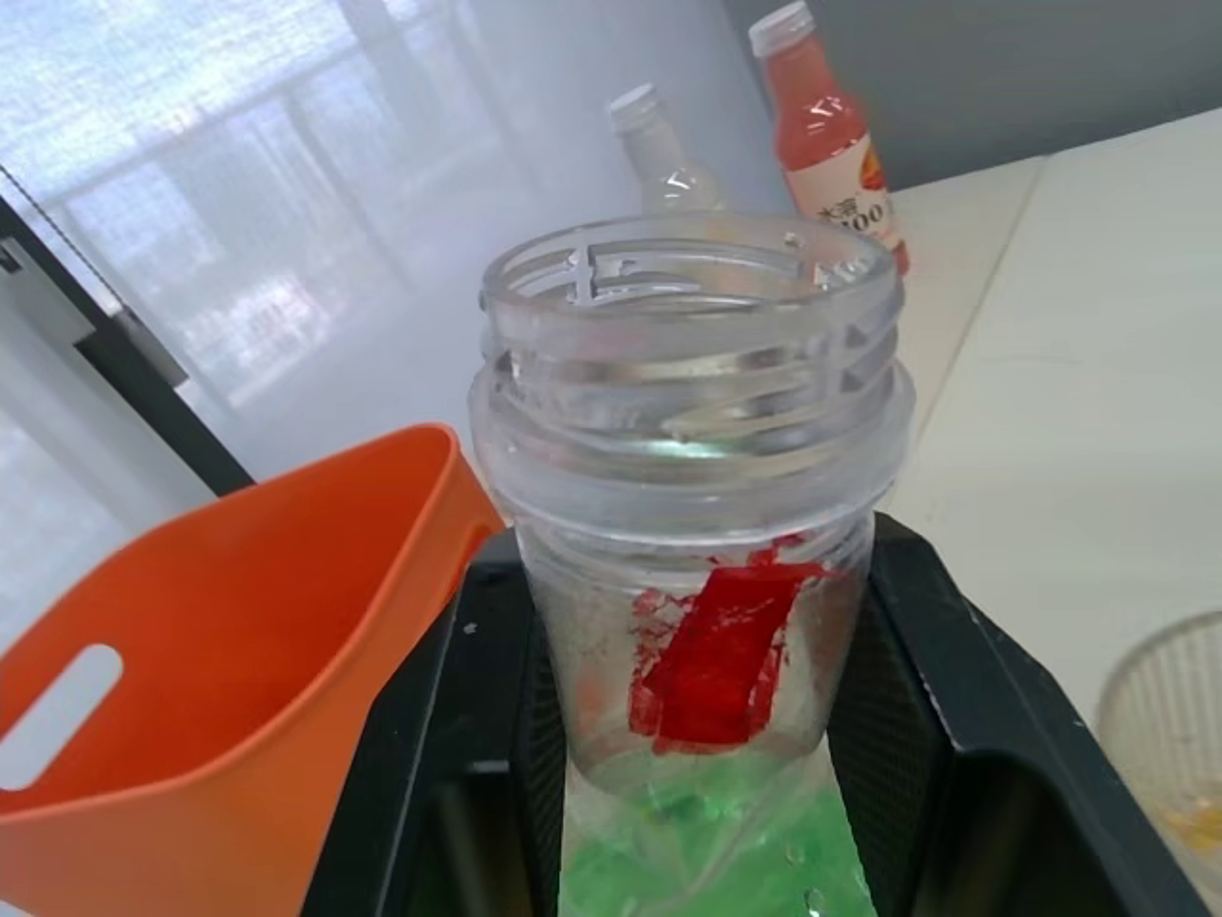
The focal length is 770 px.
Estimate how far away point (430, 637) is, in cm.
6.8
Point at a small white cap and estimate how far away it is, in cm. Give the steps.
Pixel: (634, 109)
Edge pixels: (611, 120), (658, 97)
Span in the image = sqrt((658 - 611)^2 + (120 - 97)^2) = 52 px
True span: about 3.5 cm
Distance = focal length * true span / span in the image = 770 * 3.5 / 52 = 51.8 cm
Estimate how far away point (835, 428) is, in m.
0.061
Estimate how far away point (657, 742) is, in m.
0.071
